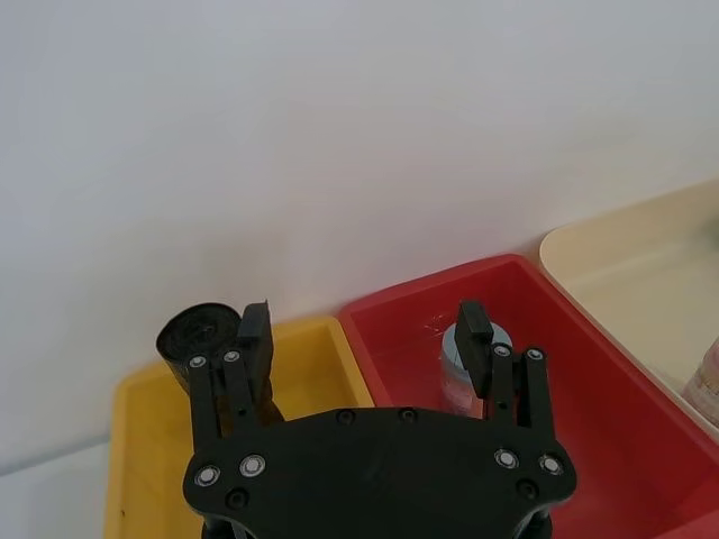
**What's the range from the camera to point column 172, row 329? Report lengths in centimetres.**
As far as I can tell, point column 172, row 329 is 25.2 centimetres from the camera.

**Can you tell how far point column 604, row 439 is from the camera? Report lengths in centimetres.**
The camera sees point column 604, row 439 at a depth of 33.9 centimetres.

**How far back from the lens is point column 272, row 381? Report lengths in centimetres.**
The depth at point column 272, row 381 is 39.7 centimetres.

